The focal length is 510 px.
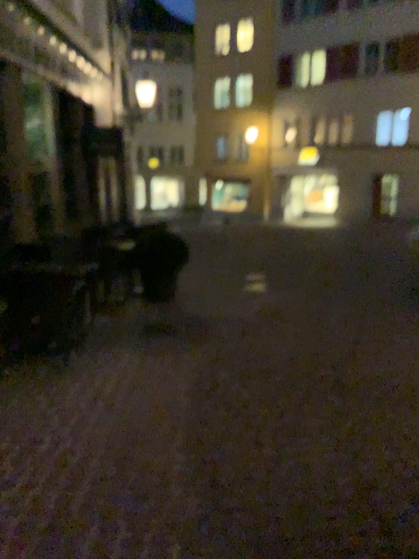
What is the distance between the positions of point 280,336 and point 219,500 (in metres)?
1.96

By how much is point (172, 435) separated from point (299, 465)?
738mm

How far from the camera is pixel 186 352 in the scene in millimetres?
3977

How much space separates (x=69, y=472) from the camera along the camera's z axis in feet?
8.06

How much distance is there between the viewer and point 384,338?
3.75m

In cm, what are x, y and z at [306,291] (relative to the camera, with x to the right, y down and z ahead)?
(95, 12, 501)

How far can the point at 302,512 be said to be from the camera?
212cm

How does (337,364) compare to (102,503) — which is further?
(337,364)

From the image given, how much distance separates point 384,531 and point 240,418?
1.11 meters

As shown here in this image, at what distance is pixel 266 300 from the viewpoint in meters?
4.86

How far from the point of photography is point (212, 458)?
8.36 feet

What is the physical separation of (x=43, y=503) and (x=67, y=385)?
4.93 feet

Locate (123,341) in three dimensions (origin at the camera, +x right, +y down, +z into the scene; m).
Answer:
(-0.72, 0.51, 4.23)

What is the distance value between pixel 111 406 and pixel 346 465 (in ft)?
5.03

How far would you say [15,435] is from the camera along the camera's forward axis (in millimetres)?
2820

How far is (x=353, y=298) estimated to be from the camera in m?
4.69

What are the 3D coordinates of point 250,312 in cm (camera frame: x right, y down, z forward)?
(37, 30, 461)

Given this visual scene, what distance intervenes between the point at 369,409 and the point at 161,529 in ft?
4.32

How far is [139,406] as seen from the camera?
328cm
